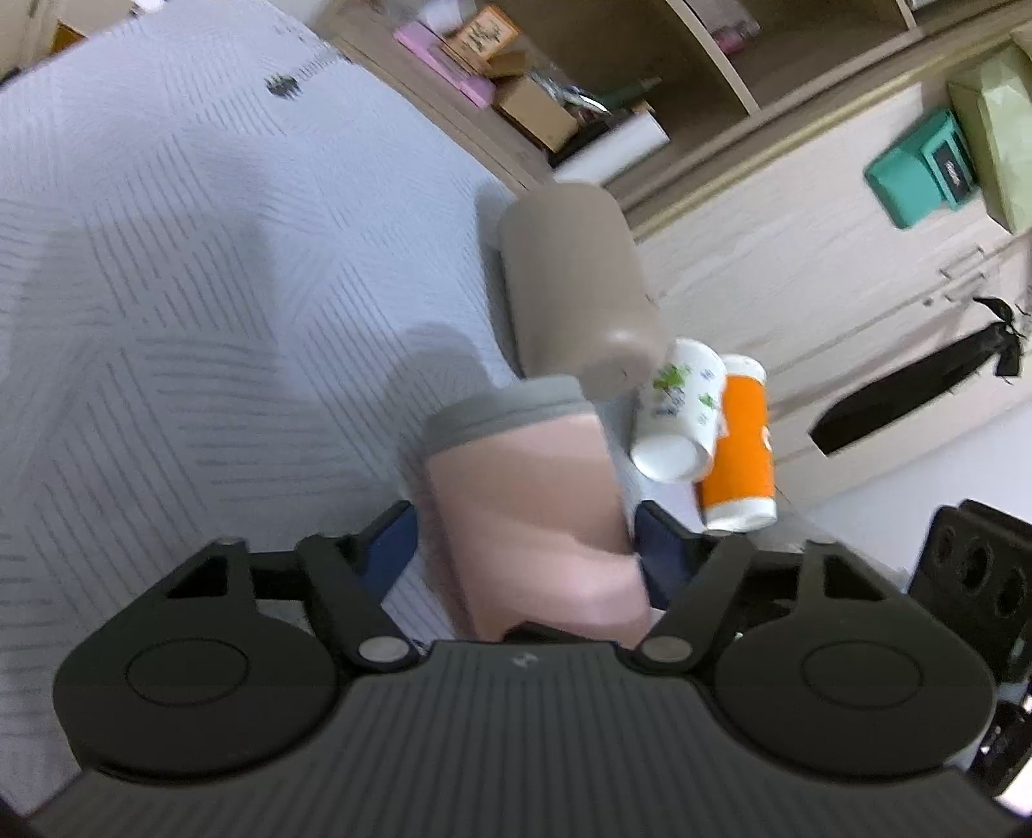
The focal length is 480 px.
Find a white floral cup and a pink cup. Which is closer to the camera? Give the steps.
White floral cup: at (678, 405), depth ≈ 29.2 cm
Pink cup: at (524, 484), depth ≈ 13.5 cm
Compare the depths: 13.5 < 29.2
Closer: pink cup
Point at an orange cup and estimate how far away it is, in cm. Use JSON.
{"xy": [736, 496], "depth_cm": 34.2}
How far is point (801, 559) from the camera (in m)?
0.08
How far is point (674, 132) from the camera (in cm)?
60.7
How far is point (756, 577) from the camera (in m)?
0.08
